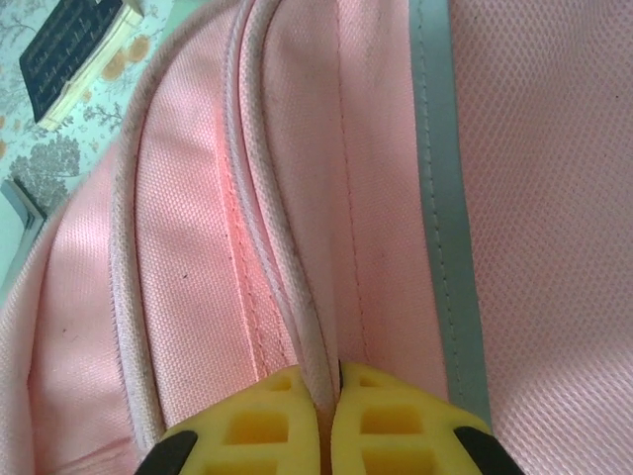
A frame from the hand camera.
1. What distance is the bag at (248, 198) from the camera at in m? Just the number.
0.080
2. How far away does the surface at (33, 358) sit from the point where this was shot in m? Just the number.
0.112
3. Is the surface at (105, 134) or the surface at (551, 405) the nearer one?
surface at (551, 405)
